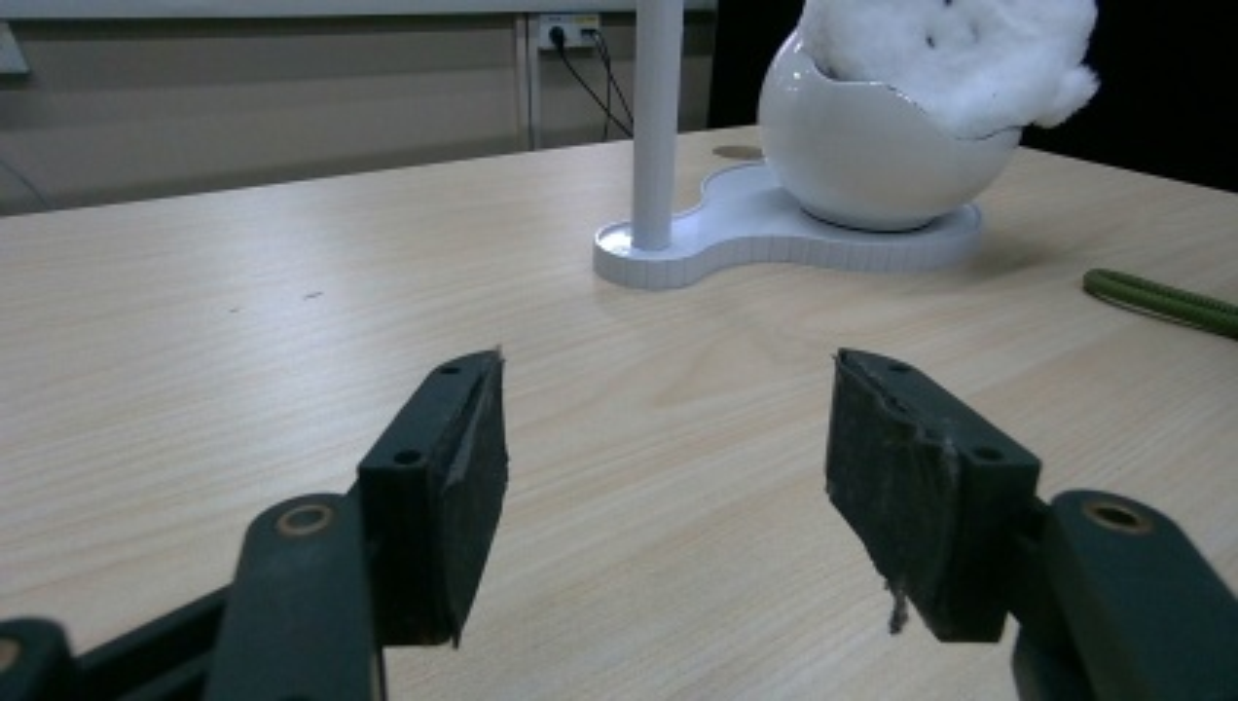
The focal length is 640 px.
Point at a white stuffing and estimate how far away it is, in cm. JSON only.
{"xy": [982, 56], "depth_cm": 31.2}
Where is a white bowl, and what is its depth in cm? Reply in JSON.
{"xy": [871, 167], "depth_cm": 30.5}
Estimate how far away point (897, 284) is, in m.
0.32
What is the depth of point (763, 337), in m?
0.27
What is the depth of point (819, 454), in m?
0.20
